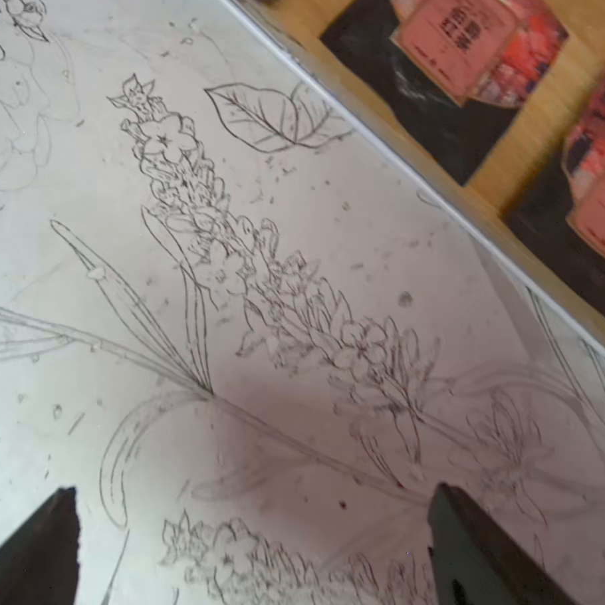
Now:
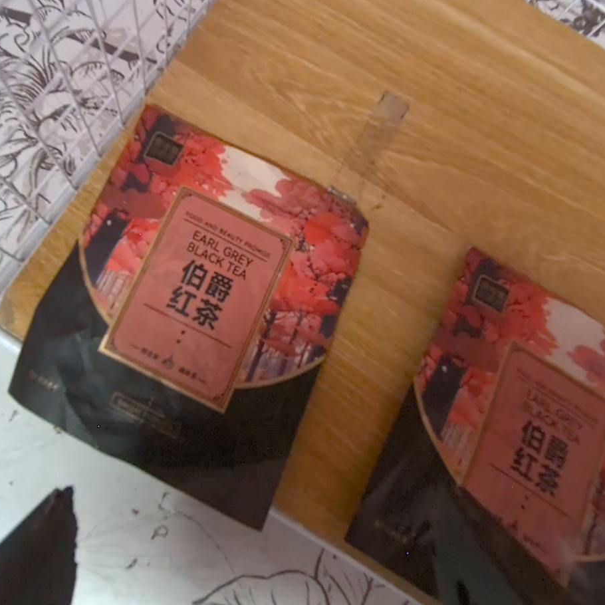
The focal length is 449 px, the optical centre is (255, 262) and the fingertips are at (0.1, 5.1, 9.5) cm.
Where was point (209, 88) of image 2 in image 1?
out of view
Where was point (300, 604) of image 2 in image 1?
[278, 111]
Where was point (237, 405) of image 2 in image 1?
out of view
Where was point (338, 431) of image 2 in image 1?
out of view
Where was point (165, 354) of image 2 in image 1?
out of view
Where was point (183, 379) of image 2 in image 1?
out of view
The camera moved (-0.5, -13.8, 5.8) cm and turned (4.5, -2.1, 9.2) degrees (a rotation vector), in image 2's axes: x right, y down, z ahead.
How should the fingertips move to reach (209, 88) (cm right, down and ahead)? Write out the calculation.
Match in image 1: out of view, so can't triangulate
Depth by eye ≈ 14.9 cm
Right of the camera ≈ -1.5 cm
Down from the camera ≈ -5.4 cm
From the fingertips = (right, down, depth) - fingertips = (-1.5, -5.4, 14.9) - (0.1, 5.1, 9.5) = (-1.6, -10.5, 5.4) cm
Would the fingertips close on that exact spot? no
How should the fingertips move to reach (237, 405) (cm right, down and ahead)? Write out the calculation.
Match in image 1: out of view, so can't triangulate
Depth by eye ≈ 12.4 cm
Right of the camera ≈ -0.5 cm
Down from the camera ≈ 3.7 cm
From the fingertips = (right, down, depth) - fingertips = (-0.5, 3.7, 12.4) - (0.1, 5.1, 9.5) = (-0.6, -1.4, 2.9) cm
Would the fingertips close on that exact spot? no
